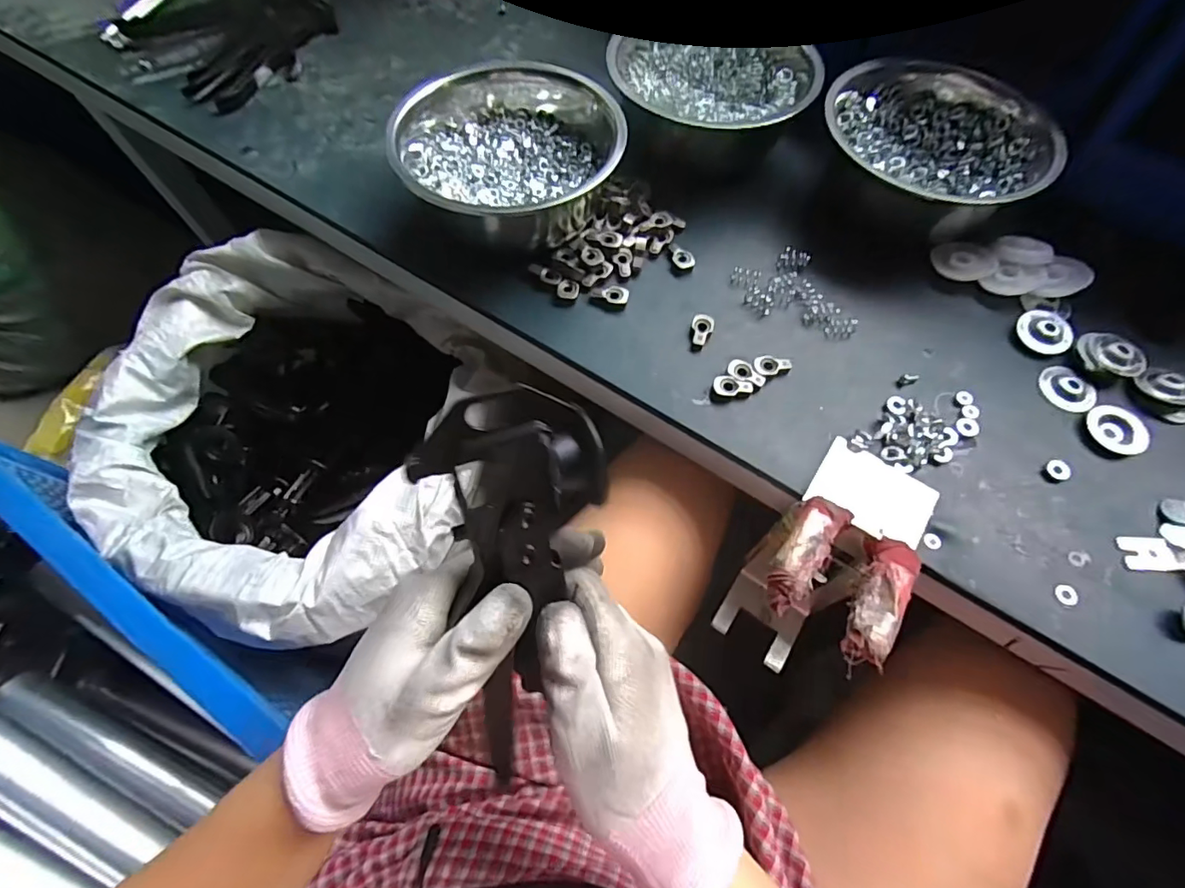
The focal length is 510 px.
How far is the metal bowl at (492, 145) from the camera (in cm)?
42.9
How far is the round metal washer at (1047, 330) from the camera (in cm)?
40.5
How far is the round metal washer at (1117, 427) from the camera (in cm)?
37.6
